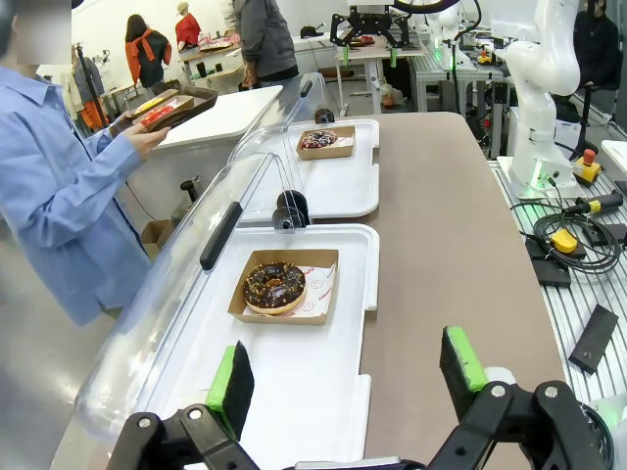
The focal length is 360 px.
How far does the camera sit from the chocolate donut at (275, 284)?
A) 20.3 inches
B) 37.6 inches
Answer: A
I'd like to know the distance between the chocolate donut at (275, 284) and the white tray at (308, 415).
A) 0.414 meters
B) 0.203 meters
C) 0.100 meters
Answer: B
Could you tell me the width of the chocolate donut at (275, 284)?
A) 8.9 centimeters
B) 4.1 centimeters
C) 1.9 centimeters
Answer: A
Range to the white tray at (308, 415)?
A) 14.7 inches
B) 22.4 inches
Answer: A
